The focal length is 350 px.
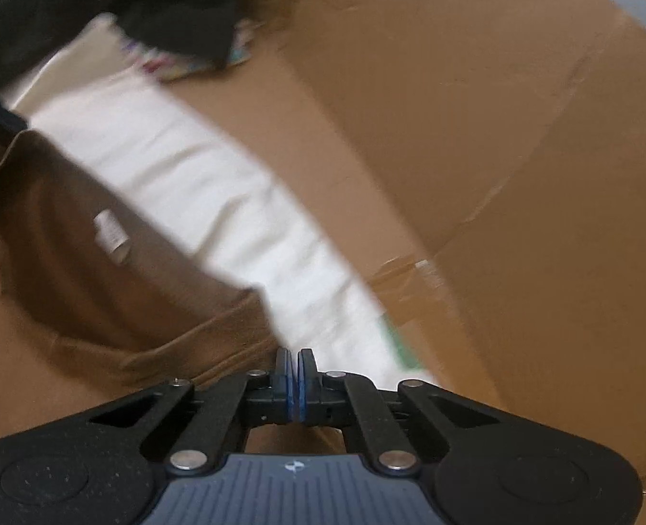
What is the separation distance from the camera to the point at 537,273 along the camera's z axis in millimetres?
179

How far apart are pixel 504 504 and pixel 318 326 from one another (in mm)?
163

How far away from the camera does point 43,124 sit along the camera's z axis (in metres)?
0.211

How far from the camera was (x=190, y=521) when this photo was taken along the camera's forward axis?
3.8 centimetres

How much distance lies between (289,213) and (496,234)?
0.440ft

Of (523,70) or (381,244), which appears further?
(381,244)

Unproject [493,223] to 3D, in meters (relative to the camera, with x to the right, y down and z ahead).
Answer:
(0.104, -0.024, 0.201)

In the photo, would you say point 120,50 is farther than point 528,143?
Yes

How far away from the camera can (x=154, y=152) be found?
228mm

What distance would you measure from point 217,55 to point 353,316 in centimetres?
30.1

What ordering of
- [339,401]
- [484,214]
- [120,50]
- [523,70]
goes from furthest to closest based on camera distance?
[120,50] > [484,214] > [523,70] > [339,401]

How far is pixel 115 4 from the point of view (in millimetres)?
237

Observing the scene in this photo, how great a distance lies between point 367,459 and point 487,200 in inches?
7.34

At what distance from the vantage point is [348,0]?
242 mm

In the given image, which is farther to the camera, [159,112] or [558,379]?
[159,112]

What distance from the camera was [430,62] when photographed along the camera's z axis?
204 millimetres

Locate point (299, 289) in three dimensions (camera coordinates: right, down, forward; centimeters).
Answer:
(-1.4, 1.6, 21.0)

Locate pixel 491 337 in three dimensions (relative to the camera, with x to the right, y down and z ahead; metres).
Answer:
(0.113, 0.048, 0.217)

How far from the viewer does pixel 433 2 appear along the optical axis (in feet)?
0.590

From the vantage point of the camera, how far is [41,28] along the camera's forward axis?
189mm

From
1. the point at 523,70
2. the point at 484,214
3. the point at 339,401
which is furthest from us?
the point at 484,214

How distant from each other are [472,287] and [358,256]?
0.081 m

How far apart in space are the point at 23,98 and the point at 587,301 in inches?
16.54
